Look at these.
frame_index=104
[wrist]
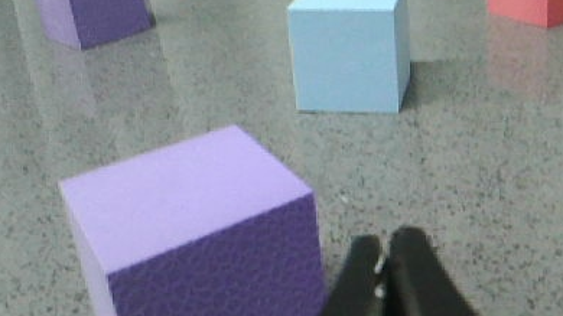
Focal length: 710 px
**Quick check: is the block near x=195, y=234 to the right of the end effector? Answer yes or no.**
No.

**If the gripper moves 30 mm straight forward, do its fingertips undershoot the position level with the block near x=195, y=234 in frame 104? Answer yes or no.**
Yes.

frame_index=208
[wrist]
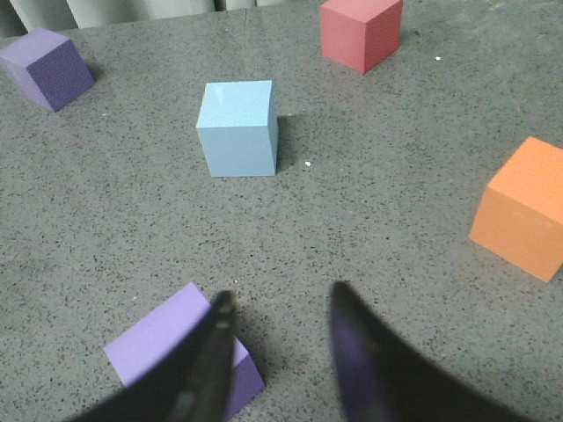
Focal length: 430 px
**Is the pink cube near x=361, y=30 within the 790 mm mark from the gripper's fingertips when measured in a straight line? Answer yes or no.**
Yes.

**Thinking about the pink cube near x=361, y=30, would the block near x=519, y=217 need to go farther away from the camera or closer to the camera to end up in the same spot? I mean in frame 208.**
Farther.

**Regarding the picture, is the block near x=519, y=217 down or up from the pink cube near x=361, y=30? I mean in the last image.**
Down.

